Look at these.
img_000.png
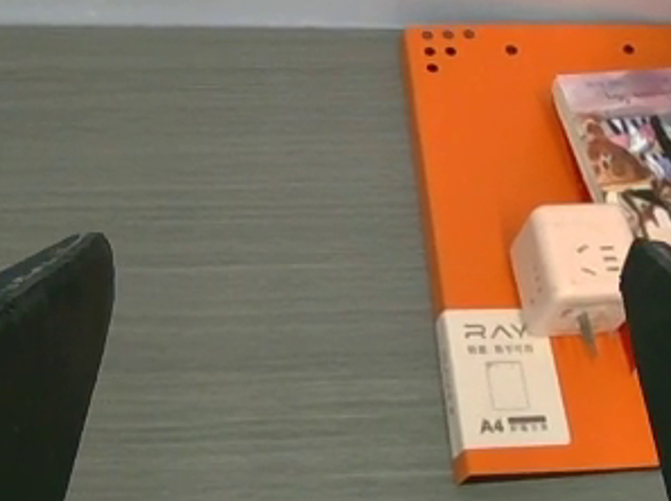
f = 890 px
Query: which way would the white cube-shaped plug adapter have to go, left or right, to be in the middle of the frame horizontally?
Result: Left
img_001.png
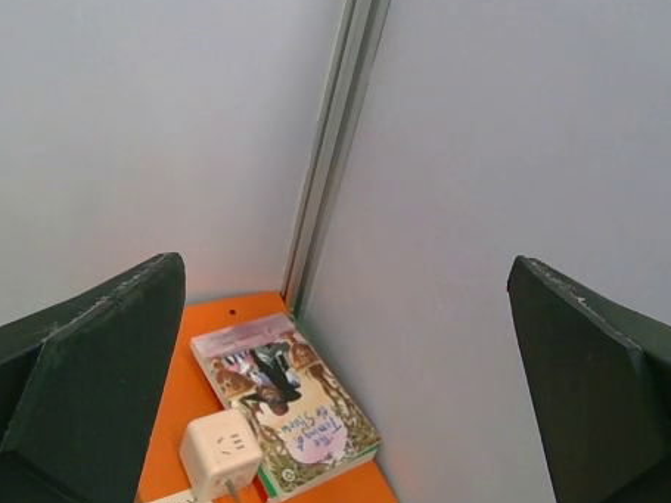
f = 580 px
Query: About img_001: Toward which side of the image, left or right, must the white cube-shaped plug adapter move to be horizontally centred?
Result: Right
